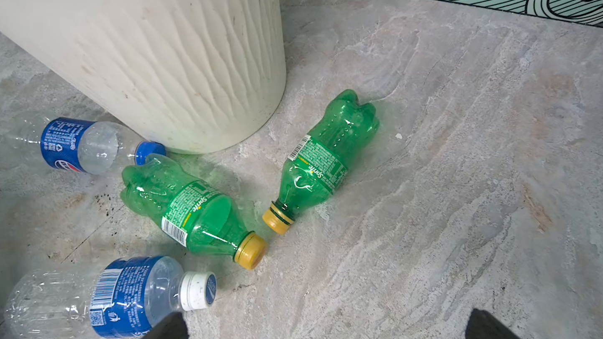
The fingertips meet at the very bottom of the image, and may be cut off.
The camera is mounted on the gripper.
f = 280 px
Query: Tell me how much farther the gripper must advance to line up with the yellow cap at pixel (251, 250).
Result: The approach-axis offset between the TCP and the yellow cap at pixel (251, 250) is 5.5 inches.
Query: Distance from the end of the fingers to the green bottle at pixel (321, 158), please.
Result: The green bottle at pixel (321, 158) lies roughly 7.7 inches from the fingertips.
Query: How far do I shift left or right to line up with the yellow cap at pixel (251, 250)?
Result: To line the gripper up with the yellow cap at pixel (251, 250), it needs to move 2.6 inches left.
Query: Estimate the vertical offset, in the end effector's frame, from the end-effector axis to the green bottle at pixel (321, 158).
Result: For the arm to point straight at the green bottle at pixel (321, 158), its up/down shift in the tool frame is 1.3 inches down.
